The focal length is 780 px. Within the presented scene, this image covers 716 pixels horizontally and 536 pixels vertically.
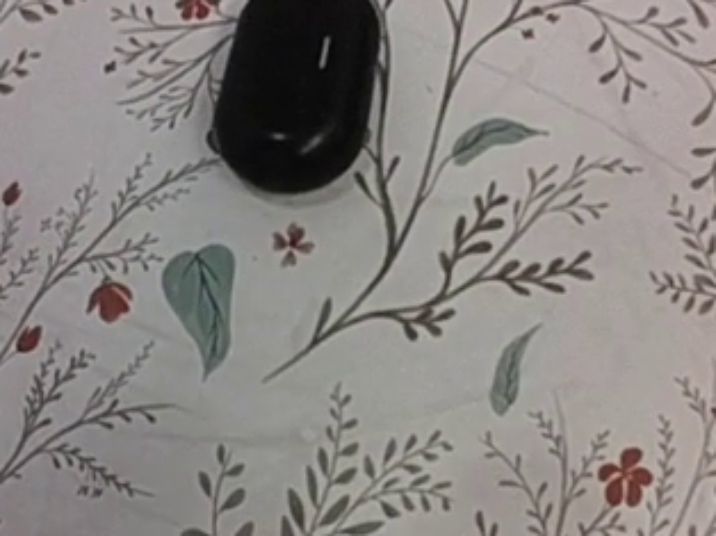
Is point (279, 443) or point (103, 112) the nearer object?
point (279, 443)

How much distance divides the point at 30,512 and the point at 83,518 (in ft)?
0.05

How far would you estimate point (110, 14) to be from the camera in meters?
0.23

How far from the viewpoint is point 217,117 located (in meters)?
0.20

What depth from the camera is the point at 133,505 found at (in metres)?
0.18

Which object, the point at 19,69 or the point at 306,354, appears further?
the point at 19,69

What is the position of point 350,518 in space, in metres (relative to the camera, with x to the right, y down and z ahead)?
(-0.002, 0.058, 0.175)

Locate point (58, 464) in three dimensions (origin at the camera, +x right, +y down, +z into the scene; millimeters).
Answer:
(-75, 48, 180)

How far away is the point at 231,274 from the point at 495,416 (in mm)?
75

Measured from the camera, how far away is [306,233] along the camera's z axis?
0.20 m

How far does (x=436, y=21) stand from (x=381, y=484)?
13.4cm

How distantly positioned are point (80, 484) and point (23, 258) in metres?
0.06

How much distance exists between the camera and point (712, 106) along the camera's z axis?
0.21 metres

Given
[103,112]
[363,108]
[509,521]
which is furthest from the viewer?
[103,112]

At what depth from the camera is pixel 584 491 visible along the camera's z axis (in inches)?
6.93

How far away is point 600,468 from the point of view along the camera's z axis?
0.18m

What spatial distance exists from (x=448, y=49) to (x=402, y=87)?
19 millimetres

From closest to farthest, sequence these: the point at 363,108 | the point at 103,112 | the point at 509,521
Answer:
the point at 509,521 < the point at 363,108 < the point at 103,112

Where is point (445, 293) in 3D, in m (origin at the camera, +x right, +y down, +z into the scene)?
(0.022, 0.006, 0.194)

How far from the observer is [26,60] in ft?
0.73

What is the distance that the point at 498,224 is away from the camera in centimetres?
20.0

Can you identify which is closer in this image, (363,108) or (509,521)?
(509,521)
